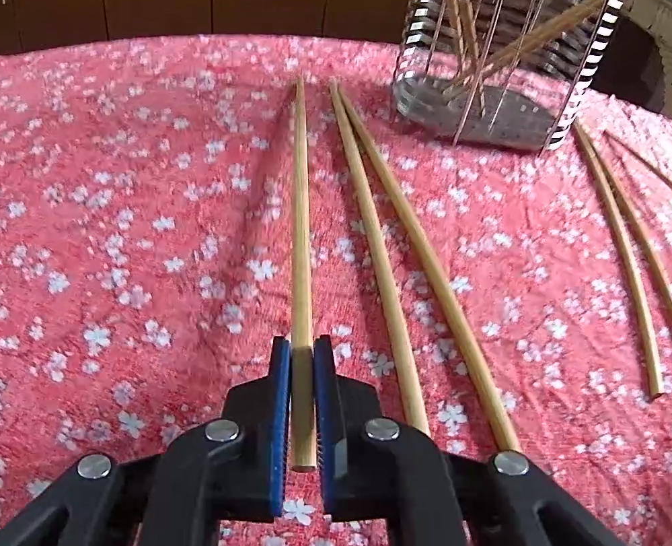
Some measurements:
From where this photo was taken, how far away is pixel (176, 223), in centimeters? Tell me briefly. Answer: Approximately 18.6 cm.
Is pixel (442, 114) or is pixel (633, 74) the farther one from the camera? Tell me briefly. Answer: Pixel (633, 74), by depth.
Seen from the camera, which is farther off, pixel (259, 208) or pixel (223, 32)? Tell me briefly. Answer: I think pixel (223, 32).
